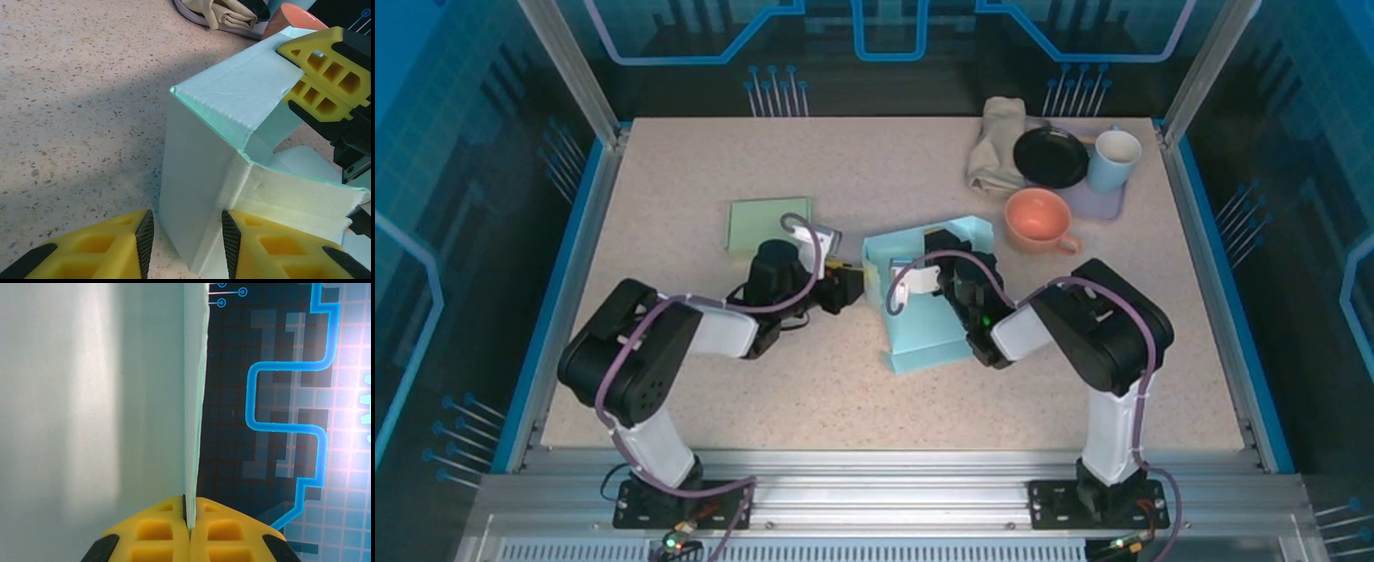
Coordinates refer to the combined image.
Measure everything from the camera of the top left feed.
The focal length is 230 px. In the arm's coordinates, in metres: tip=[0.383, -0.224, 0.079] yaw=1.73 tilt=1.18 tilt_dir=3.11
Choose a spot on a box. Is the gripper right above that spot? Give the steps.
Box: at (202, 192)
Where the gripper would land: (144, 253)
Error right in the image ≈ 0.005 m
Error up in the image ≈ 0.012 m
Image right, in the arm's axes = (cos(yaw), sin(yaw)) = (cos(1.73), sin(1.73)) = (-0.159, 0.987)
Image up, in the arm's axes = (-sin(yaw), cos(yaw)) = (-0.987, -0.159)
Move = error right × image right + error up × image up = 0.005 × (-0.159, 0.987) + 0.012 × (-0.987, -0.159) = (-0.013, 0.003) m
New position = tip + move = (0.383, -0.224) + (-0.013, 0.003) = (0.370, -0.221) m
Distance to move = √((-0.013)² + 0.003²) = 0.013 m
Lined up (within 0.02 m)? 0.013 < 0.02, so yes
